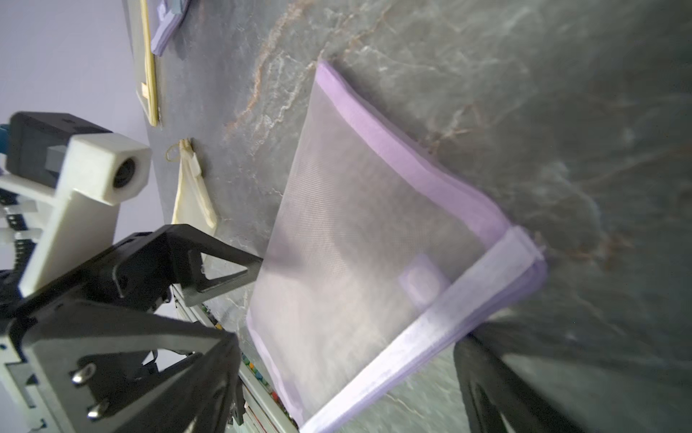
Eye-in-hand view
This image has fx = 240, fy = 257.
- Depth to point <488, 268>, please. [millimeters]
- 83 mm.
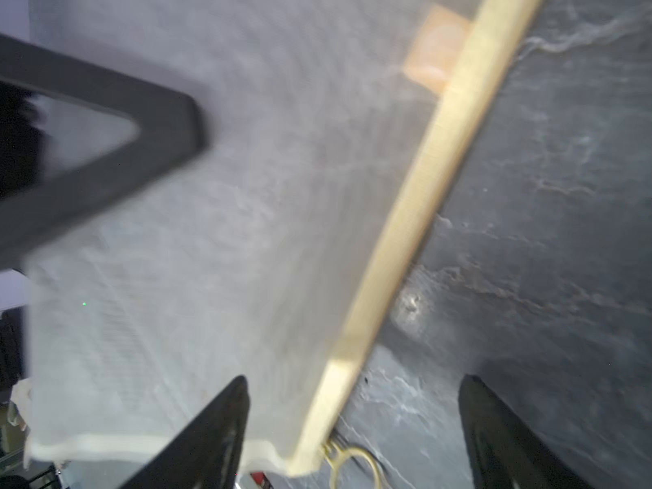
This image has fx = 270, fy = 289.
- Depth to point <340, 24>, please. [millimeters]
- 104 mm.
